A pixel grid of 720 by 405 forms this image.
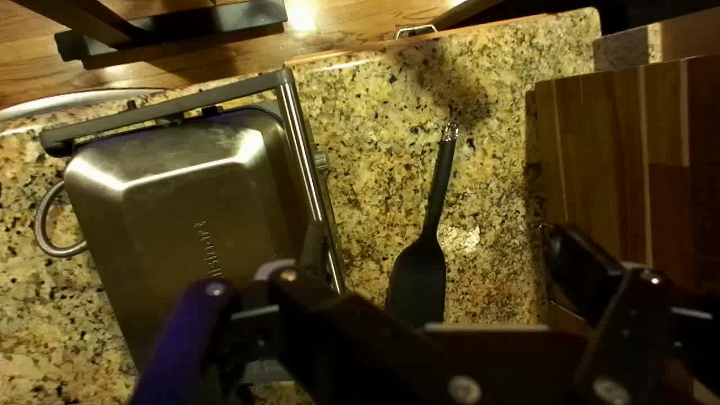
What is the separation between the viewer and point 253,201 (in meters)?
0.43

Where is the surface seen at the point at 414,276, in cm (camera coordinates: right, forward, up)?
(8.1, 64.3, -11.4)

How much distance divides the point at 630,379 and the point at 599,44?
2.401 feet

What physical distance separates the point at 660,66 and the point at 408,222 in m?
0.36

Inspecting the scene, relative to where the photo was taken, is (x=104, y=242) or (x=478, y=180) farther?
(x=478, y=180)

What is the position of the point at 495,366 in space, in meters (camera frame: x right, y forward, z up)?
(0.028, 0.085, -0.034)

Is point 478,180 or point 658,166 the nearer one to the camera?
point 658,166

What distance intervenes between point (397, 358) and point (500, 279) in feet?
2.21

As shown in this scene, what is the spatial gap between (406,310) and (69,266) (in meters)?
0.47

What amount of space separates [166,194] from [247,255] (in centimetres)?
10.1

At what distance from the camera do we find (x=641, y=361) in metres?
0.08

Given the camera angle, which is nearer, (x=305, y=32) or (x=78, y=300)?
(x=78, y=300)

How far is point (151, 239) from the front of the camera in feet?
1.36

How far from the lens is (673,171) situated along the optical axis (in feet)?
1.46

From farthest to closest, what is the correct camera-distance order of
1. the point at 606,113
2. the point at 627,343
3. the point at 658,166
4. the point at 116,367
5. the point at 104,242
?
the point at 116,367
the point at 606,113
the point at 658,166
the point at 104,242
the point at 627,343

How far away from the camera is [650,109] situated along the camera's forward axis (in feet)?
1.49

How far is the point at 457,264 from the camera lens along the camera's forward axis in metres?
0.68

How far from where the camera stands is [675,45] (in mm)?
560

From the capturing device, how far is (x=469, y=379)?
0.07 metres

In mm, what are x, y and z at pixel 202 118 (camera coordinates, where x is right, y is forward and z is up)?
(-169, 437, 90)

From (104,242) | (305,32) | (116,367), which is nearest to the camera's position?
(104,242)

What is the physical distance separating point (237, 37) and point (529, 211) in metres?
1.11

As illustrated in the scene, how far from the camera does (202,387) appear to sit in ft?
0.26
